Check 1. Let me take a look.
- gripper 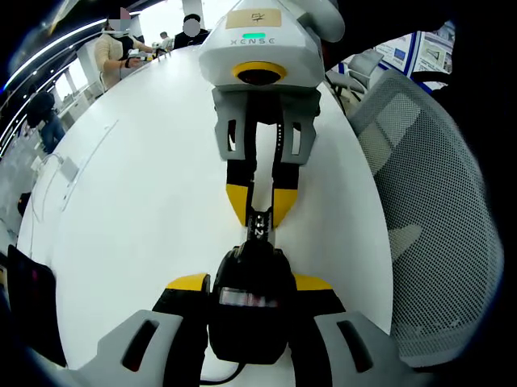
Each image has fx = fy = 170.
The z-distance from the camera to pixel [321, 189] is twenty-one centimetres.
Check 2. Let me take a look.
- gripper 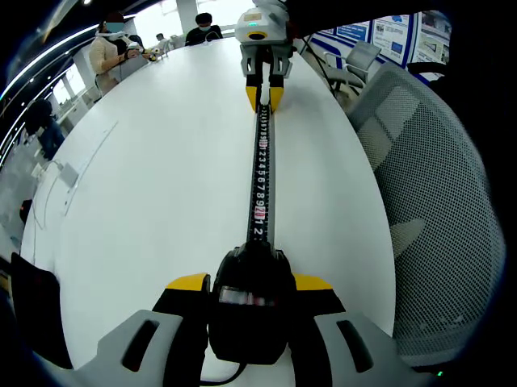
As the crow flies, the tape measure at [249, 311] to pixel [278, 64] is thirty-two centimetres.
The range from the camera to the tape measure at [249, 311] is seven centimetres.
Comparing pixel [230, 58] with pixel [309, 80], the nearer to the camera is pixel [309, 80].
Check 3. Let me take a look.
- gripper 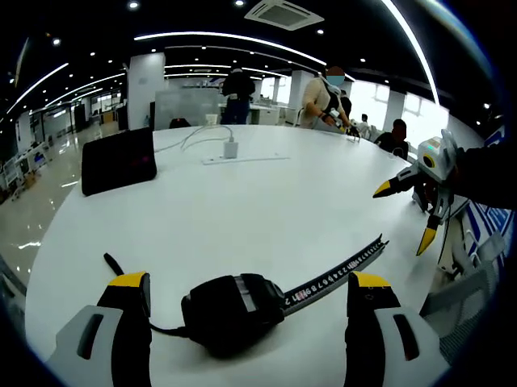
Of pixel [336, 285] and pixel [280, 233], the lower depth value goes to pixel [336, 285].
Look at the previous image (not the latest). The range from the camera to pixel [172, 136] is twenty-seven centimetres.
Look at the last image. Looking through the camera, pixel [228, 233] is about twenty-seven centimetres away.
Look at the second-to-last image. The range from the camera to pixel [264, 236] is seventeen centimetres.
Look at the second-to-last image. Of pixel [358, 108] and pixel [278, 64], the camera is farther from pixel [358, 108].
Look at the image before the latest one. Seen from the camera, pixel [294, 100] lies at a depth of thirty-one centimetres.
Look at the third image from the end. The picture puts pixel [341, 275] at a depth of fifteen centimetres.
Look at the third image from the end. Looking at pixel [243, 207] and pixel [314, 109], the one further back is pixel [243, 207].
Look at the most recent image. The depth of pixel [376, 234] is twenty-nine centimetres.
